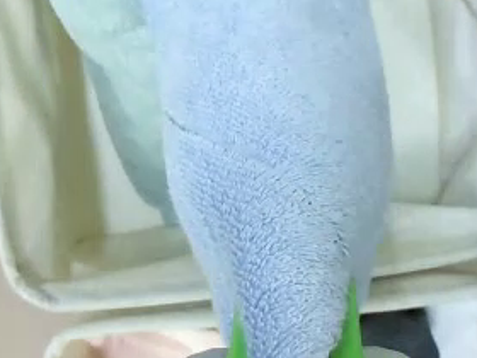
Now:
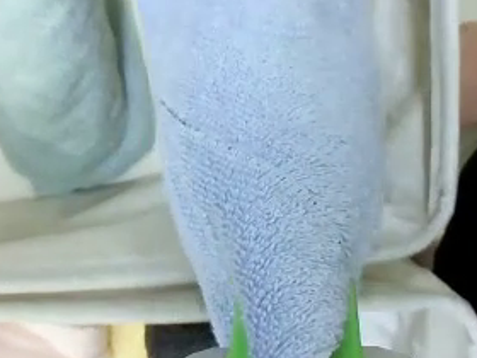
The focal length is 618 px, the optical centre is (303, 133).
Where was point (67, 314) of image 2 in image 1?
[215, 320]
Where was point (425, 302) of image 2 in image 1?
out of view
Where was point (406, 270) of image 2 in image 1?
out of view
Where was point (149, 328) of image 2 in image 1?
hidden
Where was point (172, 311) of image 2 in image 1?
hidden
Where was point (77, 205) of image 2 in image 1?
hidden
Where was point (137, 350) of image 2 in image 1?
hidden
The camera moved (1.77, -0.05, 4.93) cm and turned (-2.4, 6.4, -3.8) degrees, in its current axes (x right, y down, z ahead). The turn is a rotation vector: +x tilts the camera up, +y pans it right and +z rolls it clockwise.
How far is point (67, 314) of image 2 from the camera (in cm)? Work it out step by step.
Same point in image 1: (215, 320)
Lens distortion: too large to triangulate
Depth by eye ≈ 23.6 cm
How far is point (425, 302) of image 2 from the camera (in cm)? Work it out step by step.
Same point in image 1: out of view, so can't triangulate
Depth by eye ≈ 25.8 cm
